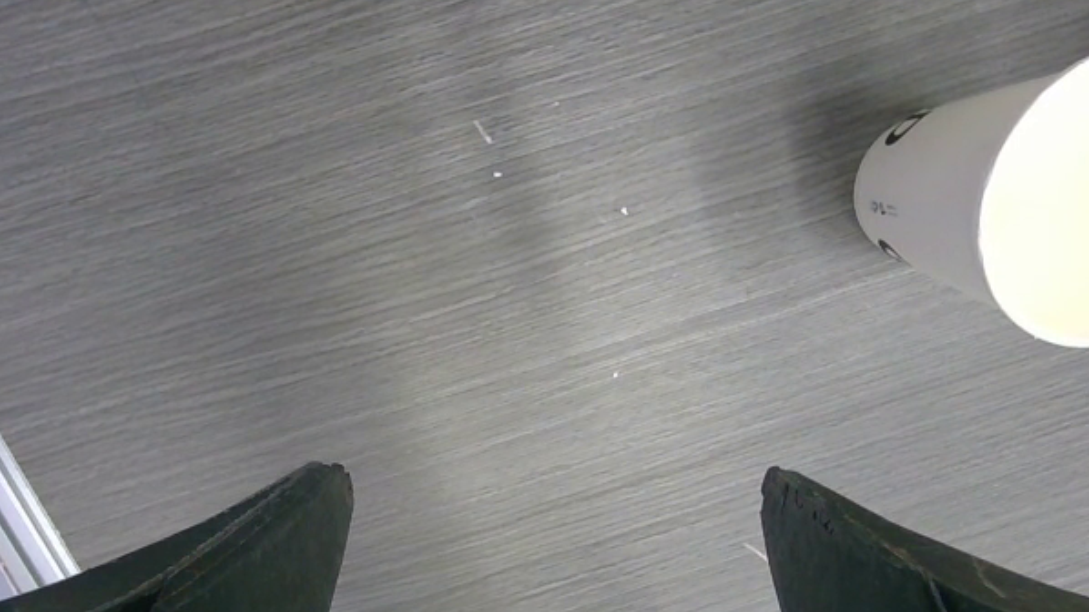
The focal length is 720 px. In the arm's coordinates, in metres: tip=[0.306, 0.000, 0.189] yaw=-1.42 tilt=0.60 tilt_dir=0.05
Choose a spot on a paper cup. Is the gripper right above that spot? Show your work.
Paper cup: at (1011, 193)
Spot straight below the gripper: (530, 320)
Error right in the image ≈ 0.138 m
Error up in the image ≈ 0.057 m
Image right, in the arm's axes = (cos(yaw), sin(yaw)) = (cos(-1.42), sin(-1.42)) = (0.150, -0.989)
Image up, in the arm's axes = (-sin(yaw), cos(yaw)) = (0.989, 0.150)
Move = error right * image right + error up * image up = 0.138 * (0.150, -0.989) + 0.057 * (0.989, 0.150) = (0.077, -0.128) m
Goal = tip + move = (0.306, 0.000) + (0.077, -0.128) = (0.383, -0.128) m
Distance to move = sqrt(0.077^2 + (-0.128)^2) = 0.149 m
Lined up (within 0.02 m)? 0.149 >= 0.02, so no
